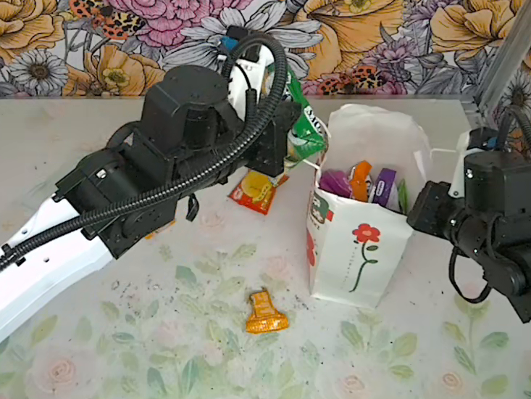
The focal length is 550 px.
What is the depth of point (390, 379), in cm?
85.9
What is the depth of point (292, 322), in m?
0.91
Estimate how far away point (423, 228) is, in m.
0.69
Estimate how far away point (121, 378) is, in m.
0.85
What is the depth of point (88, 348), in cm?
87.6
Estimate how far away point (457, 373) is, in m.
0.86
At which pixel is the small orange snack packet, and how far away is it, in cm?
(264, 318), 89.9 cm
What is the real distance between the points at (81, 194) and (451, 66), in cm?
102.0
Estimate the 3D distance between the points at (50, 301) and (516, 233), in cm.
46.0
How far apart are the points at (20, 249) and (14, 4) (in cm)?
77.6
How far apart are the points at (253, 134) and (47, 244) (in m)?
0.18
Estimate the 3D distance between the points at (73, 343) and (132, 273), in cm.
14.7
